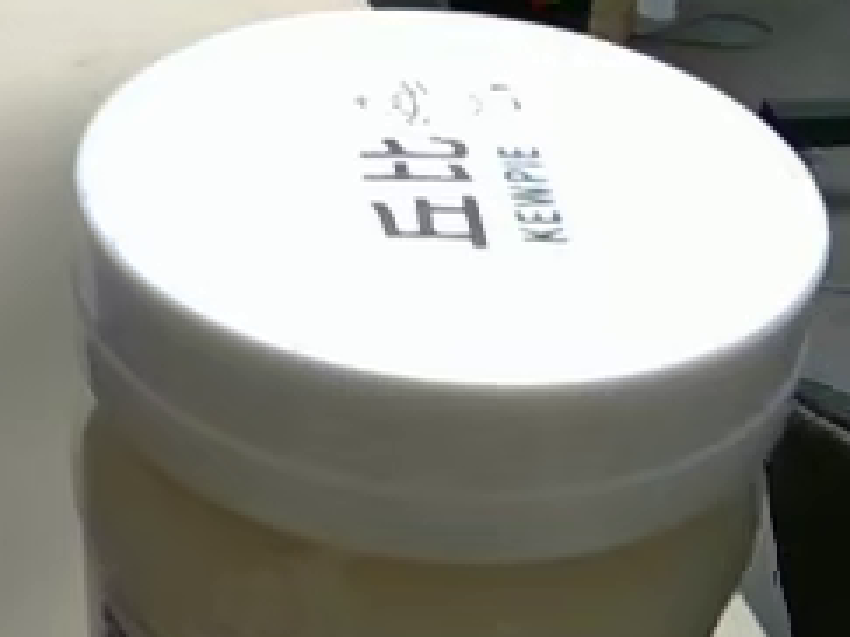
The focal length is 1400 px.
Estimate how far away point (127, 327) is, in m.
0.087
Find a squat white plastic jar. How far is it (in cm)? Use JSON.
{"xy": [449, 292], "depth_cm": 8.5}
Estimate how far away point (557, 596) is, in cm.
8.9
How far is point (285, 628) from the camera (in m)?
0.092
